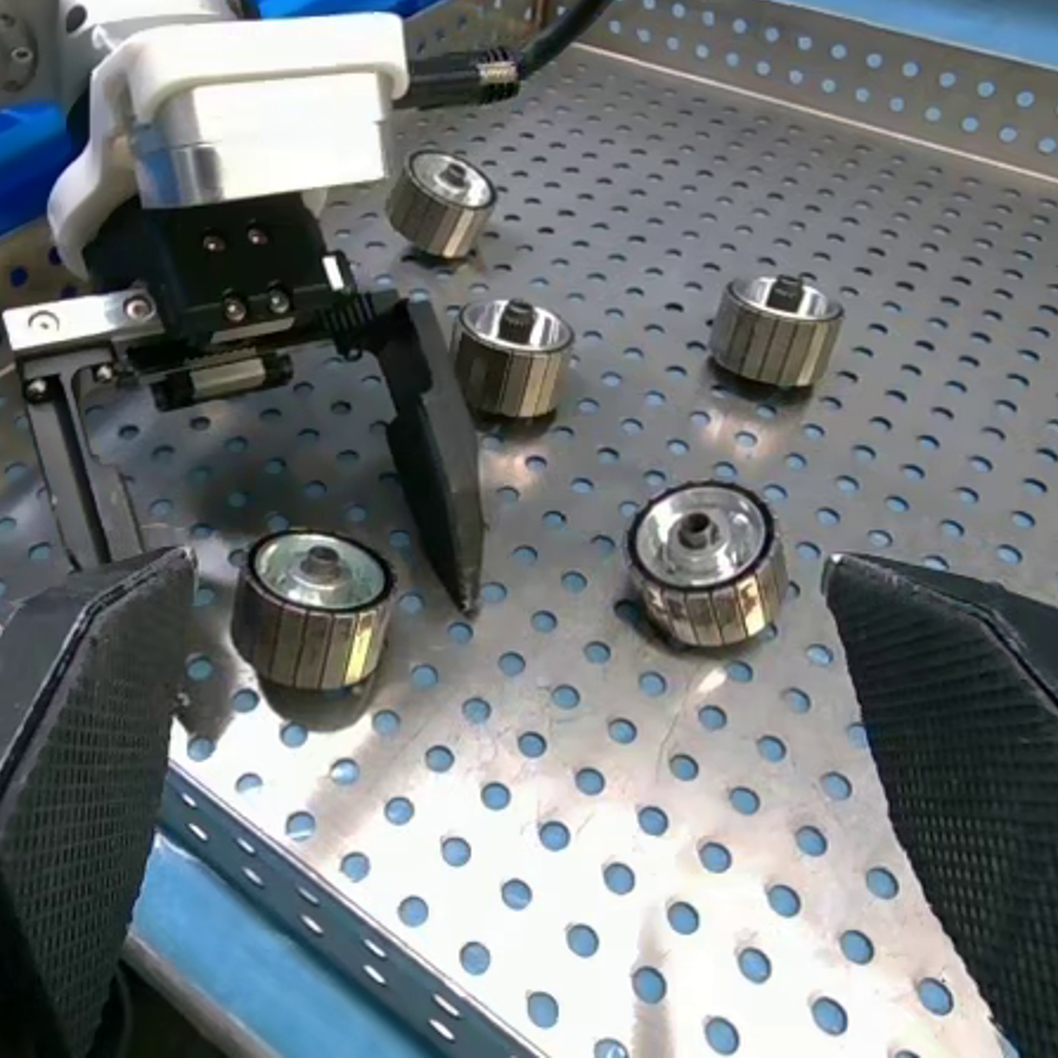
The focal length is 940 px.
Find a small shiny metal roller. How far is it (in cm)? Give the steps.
Location: (313, 590)
Opposite edges: (298, 688), (324, 534)
Span in the image = sqrt((324 - 298)^2 + (688 - 534)^2) = 156 px
Actual span: about 3.8 cm
Distance from the camera = focal length * actual span / span in the image = 940 * 3.8 / 156 = 22.9 cm
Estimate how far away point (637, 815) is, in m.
0.20
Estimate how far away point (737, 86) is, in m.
0.44
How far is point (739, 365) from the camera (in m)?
0.28
